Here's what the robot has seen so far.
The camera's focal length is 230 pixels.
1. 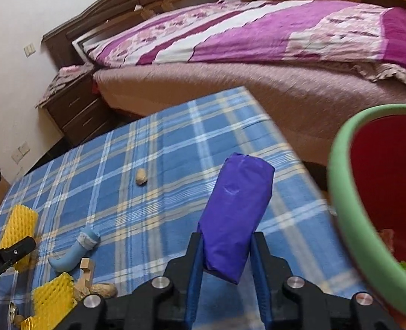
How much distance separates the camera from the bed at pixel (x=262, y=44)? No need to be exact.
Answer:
67 centimeters.
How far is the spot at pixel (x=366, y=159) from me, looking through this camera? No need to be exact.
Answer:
21 centimeters.
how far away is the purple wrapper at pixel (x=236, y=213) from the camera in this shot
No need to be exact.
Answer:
12 centimeters.
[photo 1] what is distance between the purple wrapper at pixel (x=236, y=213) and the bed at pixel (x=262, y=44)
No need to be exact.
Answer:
72 centimeters.
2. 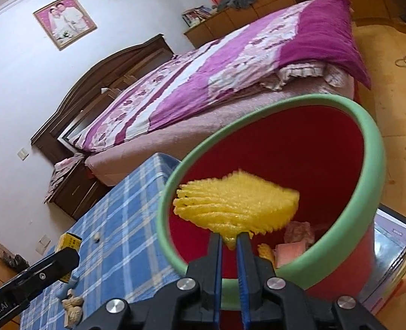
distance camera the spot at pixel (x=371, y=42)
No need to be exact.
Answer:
142 centimeters.
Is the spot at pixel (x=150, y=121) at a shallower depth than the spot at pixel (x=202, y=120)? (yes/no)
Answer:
No.
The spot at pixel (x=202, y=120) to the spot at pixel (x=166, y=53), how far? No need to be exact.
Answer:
244 centimeters.
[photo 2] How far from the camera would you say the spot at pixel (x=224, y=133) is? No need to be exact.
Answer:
33 centimeters.
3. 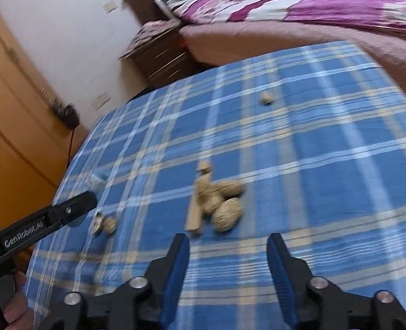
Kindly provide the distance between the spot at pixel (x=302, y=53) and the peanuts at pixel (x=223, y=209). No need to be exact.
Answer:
30 centimeters.
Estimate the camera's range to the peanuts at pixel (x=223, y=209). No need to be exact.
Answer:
18 centimeters.
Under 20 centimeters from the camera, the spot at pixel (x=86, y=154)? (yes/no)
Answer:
No.
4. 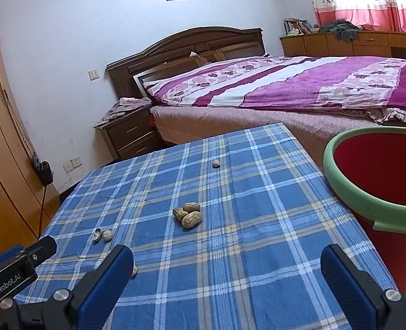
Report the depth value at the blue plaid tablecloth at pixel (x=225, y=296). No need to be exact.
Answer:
20 centimeters.
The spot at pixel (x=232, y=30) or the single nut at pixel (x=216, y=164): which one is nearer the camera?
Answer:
The single nut at pixel (x=216, y=164).
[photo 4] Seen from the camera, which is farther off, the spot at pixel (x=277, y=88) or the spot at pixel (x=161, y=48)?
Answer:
The spot at pixel (x=161, y=48).
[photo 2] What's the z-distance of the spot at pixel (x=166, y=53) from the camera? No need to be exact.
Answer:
279 centimeters.
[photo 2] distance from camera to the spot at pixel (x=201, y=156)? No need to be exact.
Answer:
32 centimeters.
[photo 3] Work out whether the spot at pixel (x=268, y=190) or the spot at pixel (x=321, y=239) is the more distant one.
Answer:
The spot at pixel (x=268, y=190).
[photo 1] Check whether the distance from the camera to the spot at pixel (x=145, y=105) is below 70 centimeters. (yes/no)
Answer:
No.
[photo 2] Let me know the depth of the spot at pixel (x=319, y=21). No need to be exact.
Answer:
69 centimeters.
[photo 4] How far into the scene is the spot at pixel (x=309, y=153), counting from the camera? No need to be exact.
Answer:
79 centimeters.
